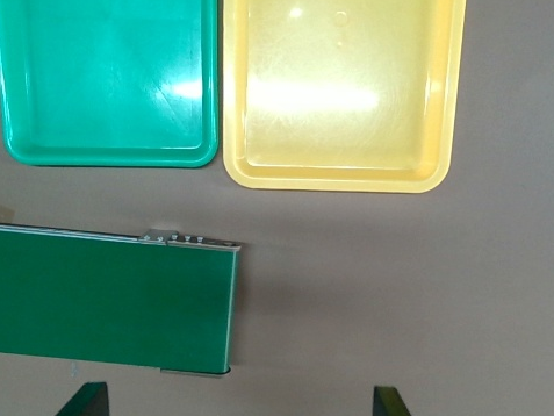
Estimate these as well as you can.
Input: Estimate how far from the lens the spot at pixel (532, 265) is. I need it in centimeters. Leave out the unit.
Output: 57.1
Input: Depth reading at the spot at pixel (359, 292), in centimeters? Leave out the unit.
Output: 57.7
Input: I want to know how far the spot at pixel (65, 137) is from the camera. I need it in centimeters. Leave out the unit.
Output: 55.1
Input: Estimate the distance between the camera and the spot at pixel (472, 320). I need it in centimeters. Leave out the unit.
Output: 58.2
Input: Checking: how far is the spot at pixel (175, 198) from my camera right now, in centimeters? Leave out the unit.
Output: 56.2
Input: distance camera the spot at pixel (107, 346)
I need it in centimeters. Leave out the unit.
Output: 51.4
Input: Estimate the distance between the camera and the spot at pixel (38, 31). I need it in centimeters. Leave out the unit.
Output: 53.5
